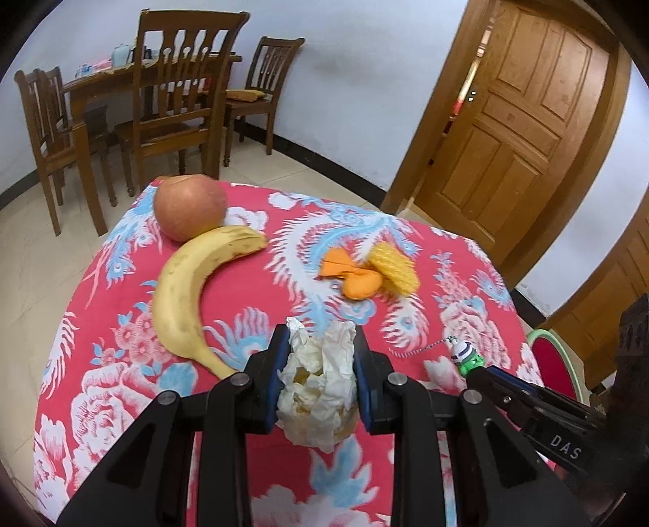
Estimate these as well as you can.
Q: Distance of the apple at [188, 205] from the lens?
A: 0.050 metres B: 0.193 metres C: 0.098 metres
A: B: 0.193 metres
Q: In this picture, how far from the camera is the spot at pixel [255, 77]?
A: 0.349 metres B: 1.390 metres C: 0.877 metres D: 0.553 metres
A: B: 1.390 metres
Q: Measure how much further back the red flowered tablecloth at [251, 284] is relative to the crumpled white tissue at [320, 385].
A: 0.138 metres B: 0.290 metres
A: A: 0.138 metres
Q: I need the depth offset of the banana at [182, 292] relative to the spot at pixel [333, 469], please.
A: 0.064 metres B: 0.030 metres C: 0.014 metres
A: B: 0.030 metres
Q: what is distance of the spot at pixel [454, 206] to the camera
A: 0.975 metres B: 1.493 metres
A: B: 1.493 metres
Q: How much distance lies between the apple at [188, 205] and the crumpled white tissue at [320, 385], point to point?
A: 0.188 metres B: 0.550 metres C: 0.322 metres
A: A: 0.188 metres
